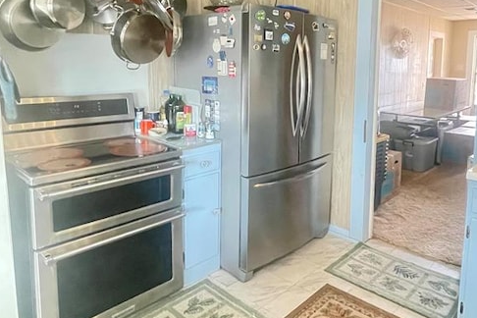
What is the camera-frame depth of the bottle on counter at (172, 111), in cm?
270.5
